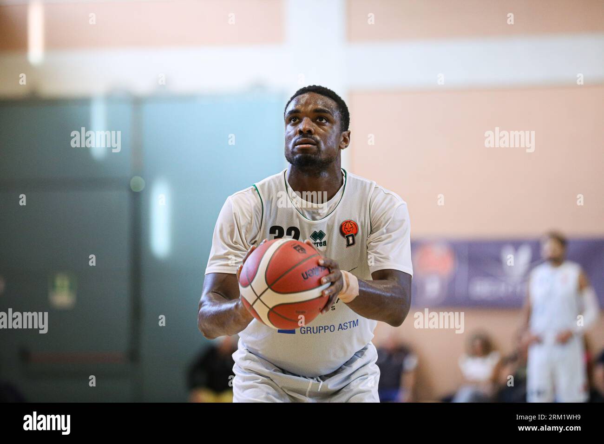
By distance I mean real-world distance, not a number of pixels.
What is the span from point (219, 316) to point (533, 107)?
3854 mm

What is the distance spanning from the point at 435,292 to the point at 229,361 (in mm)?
1816

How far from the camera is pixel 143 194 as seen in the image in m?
5.02

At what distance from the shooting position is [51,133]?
17.1 ft

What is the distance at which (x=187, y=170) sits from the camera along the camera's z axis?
500 cm

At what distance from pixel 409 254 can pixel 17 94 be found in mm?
4318

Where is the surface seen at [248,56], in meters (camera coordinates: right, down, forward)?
(-0.47, -1.45, 4.96)

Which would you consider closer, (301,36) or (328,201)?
(328,201)

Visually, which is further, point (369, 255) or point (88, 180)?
point (88, 180)

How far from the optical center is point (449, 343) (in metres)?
4.75

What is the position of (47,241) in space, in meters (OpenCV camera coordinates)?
(-2.29, 0.17, 5.12)

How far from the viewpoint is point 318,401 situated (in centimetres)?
232

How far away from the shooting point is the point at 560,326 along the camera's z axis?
4.49m

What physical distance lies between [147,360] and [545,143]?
3901 millimetres

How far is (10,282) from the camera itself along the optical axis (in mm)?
5059

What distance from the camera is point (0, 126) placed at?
5188mm

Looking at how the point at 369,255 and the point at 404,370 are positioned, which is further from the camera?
the point at 404,370

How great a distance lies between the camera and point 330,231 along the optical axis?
242cm

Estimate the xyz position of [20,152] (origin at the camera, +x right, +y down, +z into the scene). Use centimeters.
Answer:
(-257, -63, 520)

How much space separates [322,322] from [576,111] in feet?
12.1

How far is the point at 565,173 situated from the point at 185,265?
11.1 feet
